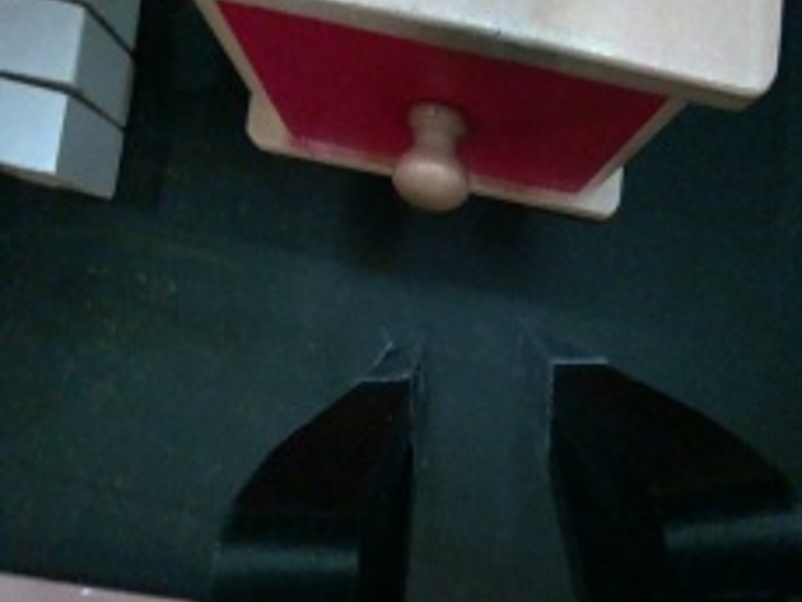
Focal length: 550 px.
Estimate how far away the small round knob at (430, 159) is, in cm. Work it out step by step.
Real size ≈ 1.7 cm
Edge pixels: (401, 159), (457, 159)
Size in pixels = 457 - 401 = 56 px
Depth = focal length × real size / size in pixels = 550 × 1.7 / 56 = 16.7 cm
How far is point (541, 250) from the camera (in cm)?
22.4
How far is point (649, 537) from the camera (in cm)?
7.8
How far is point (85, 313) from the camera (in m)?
0.21
